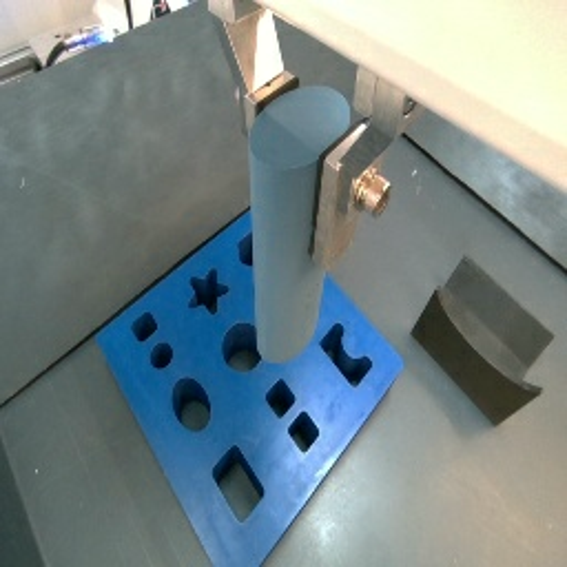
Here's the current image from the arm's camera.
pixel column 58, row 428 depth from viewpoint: 36.5cm
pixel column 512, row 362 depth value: 41.2cm
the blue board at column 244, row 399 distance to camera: 33.7cm
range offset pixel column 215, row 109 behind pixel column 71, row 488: 12.0cm
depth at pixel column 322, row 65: 55.6cm
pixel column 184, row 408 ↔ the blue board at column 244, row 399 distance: 7.7cm
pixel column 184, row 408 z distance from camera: 37.1cm
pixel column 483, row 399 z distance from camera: 38.5cm
